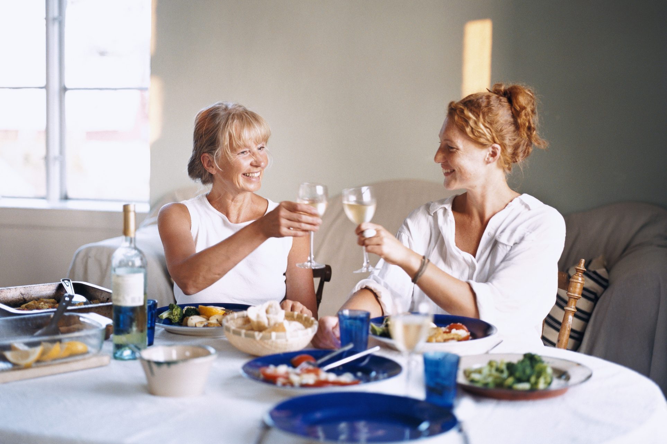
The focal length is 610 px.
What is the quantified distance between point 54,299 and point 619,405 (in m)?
1.34

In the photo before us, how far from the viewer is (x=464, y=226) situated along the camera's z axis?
1.85 m

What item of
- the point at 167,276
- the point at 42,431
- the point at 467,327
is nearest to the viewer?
the point at 42,431

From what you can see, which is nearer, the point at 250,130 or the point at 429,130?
the point at 250,130

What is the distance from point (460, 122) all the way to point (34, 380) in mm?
1285

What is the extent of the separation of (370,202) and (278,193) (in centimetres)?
258

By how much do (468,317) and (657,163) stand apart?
225 cm

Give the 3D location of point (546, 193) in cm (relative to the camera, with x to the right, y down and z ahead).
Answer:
(119, -16, 339)

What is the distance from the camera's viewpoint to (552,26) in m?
3.33

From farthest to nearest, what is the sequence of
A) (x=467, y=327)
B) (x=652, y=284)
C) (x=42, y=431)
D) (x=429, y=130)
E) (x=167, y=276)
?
(x=429, y=130)
(x=167, y=276)
(x=652, y=284)
(x=467, y=327)
(x=42, y=431)

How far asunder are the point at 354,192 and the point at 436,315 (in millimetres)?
346

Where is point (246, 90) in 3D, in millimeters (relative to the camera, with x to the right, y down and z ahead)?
(-553, -840, 3881)

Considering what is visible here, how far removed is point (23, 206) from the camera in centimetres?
414

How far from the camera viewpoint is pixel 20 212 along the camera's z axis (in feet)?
13.6

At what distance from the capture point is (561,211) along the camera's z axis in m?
3.36

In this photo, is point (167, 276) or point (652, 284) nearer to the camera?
point (652, 284)

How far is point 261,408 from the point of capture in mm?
915

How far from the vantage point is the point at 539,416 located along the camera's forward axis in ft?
2.94

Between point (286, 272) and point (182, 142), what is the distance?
2193mm

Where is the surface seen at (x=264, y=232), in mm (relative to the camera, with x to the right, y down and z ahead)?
(-179, 28, 1583)

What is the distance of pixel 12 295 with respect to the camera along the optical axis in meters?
1.54

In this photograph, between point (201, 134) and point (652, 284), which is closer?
point (201, 134)

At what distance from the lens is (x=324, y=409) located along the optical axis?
0.84 metres
